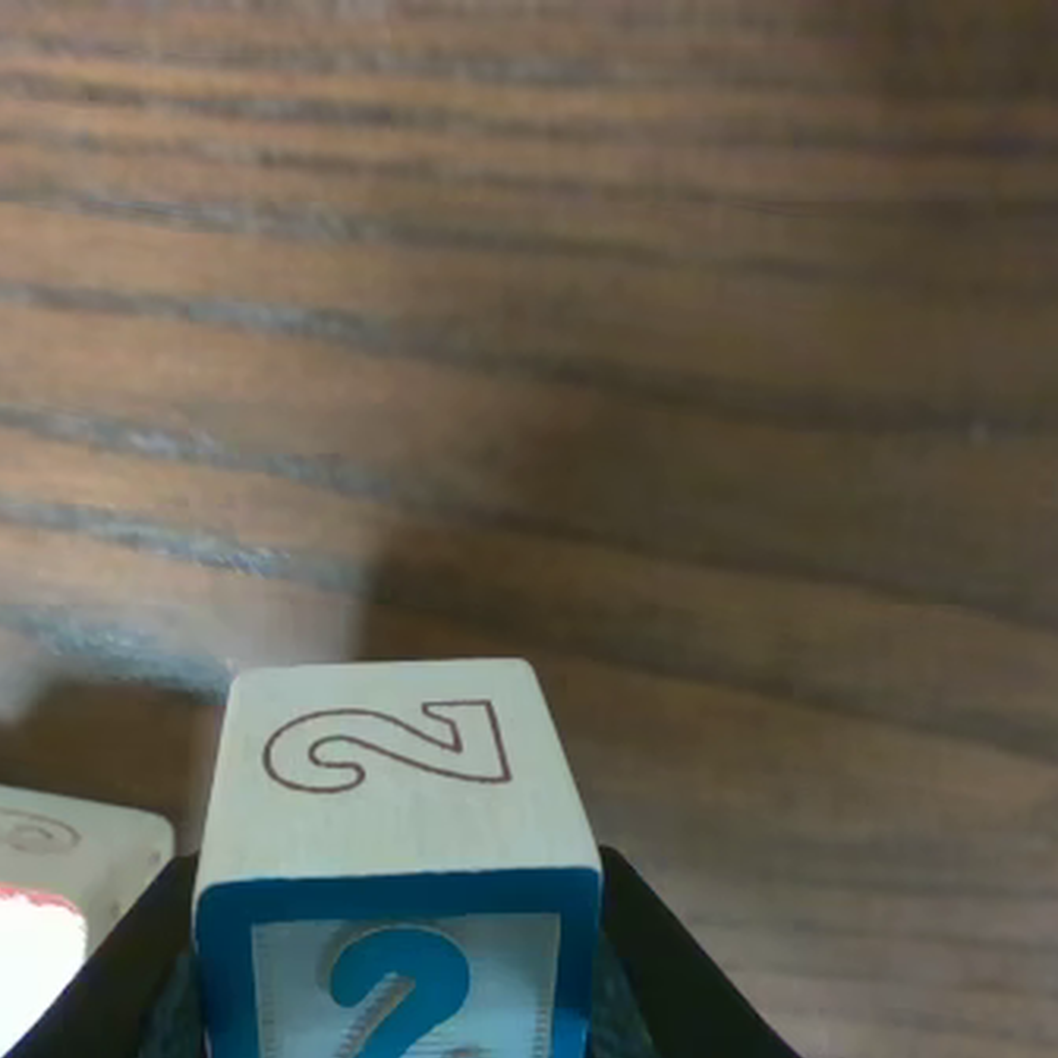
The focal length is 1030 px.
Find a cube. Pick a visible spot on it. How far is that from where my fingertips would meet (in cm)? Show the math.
Where the fingertips would meet: at (379, 938), depth ≈ 9.5 cm
Cube: at (401, 861), depth ≈ 7.5 cm
Ahead = object depth - fingertip depth = 7.5 - 9.5 = -2.0 cm
Right of the fingertips ≈ 0.2 cm
Down from the fingertips ≈ -1.3 cm
Distance = √(ahead² + right² + down²) = √((-2.0)² + 0.2² + (-1.3)²) = 2.4 cm
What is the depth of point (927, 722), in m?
0.120
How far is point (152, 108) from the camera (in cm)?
12.6
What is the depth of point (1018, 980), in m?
0.120
